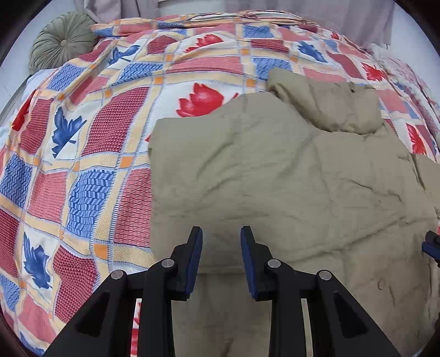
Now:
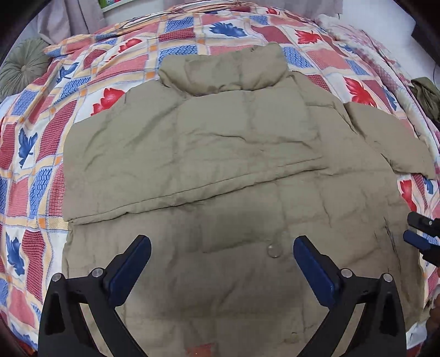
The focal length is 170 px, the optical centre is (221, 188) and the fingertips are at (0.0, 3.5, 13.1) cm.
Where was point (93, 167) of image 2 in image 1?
[222, 195]
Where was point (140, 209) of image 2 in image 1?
[303, 256]
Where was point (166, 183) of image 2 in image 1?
[326, 230]
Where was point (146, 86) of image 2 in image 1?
[264, 98]
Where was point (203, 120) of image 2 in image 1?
[342, 164]
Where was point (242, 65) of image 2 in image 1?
[355, 106]
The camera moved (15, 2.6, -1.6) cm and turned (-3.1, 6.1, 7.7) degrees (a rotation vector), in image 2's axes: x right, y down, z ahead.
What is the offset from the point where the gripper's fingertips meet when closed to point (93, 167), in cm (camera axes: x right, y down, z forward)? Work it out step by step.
In image 1: (222, 195)
Lens distortion: too large to triangulate
Depth ~ 17.1 cm
Right of the camera ~ -16.4 cm
Down from the camera ~ -2.6 cm
Offset = (right, down, depth) - fingertips = (-16.4, -2.6, 17.1) - (0.0, 3.5, 13.1) = (-16.4, -6.1, 4.0) cm
Between the fingers? no
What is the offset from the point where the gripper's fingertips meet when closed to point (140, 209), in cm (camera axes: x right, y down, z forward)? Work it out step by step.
In image 1: (303, 256)
Lens distortion: too large to triangulate
Depth ~ 16.3 cm
Right of the camera ~ -8.4 cm
Down from the camera ~ 2.3 cm
Offset = (right, down, depth) - fingertips = (-8.4, 2.3, 16.3) - (0.0, 3.5, 13.1) = (-8.4, -1.2, 3.2) cm
Between the fingers? no
